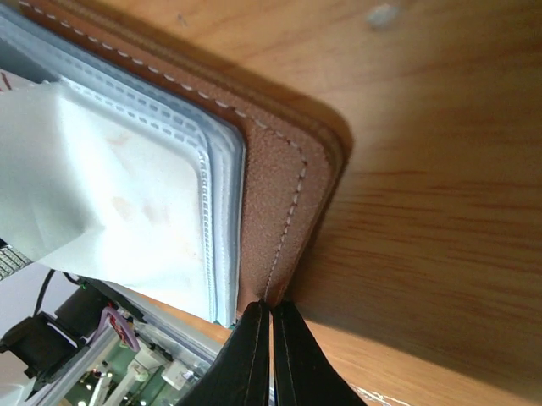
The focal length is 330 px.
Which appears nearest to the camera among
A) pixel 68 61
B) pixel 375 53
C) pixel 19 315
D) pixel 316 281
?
pixel 375 53

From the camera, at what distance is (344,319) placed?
7.9 centimetres

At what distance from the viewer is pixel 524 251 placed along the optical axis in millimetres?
37

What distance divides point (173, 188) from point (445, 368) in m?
0.067

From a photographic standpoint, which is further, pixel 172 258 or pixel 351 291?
pixel 172 258

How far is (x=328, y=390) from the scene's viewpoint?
0.052 meters

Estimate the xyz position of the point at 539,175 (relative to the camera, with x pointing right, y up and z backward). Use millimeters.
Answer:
(25, 2, -30)

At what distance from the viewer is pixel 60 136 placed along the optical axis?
2.69 inches

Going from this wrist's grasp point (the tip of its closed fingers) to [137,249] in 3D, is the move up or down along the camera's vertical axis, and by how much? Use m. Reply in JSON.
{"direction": "up", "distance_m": 0.020}

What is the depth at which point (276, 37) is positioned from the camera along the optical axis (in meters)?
0.035

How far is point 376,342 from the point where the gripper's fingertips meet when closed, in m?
0.030

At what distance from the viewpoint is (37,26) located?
0.167ft

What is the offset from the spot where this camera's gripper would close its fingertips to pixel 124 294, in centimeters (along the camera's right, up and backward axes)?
(-18.8, -8.9, -33.5)

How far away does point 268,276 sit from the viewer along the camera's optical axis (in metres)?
0.072

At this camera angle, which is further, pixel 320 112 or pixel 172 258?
pixel 172 258

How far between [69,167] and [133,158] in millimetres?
26

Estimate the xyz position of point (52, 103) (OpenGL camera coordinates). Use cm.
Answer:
(-4.0, 1.8, -6.1)

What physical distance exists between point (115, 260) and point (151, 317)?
351 mm

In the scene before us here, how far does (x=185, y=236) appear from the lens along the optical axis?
0.075 m

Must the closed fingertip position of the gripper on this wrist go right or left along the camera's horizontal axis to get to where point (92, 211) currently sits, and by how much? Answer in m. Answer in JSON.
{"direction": "left", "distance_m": 0.047}

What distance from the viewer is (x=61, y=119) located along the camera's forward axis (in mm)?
64

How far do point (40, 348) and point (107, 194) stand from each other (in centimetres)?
47.5

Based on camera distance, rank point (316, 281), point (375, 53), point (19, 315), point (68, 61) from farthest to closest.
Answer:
point (19, 315) → point (316, 281) → point (68, 61) → point (375, 53)

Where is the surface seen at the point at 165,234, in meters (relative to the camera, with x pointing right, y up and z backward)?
(-0.024, -0.008, -0.079)

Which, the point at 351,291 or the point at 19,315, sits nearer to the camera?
the point at 351,291

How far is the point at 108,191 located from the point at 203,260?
2.7cm

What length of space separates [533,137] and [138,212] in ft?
0.240
